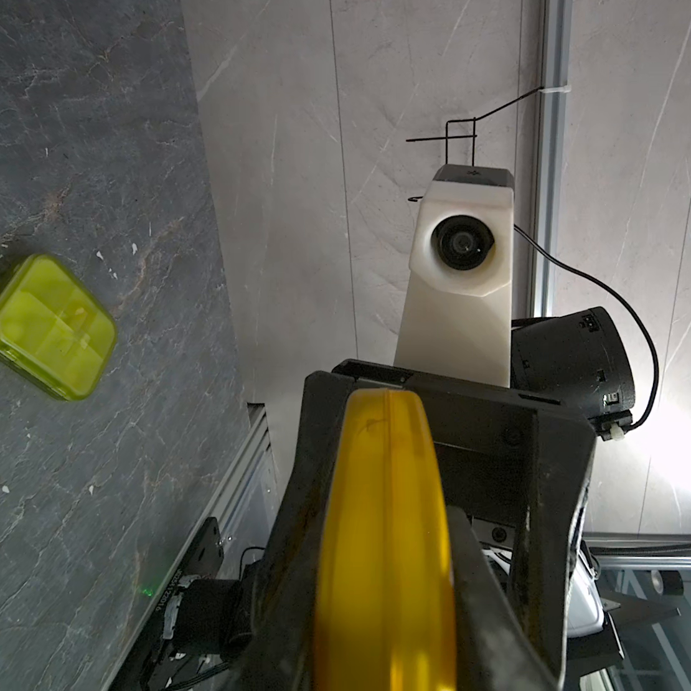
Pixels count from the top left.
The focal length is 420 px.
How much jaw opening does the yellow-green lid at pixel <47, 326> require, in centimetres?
9 centimetres.
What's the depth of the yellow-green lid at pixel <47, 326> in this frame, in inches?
11 inches.
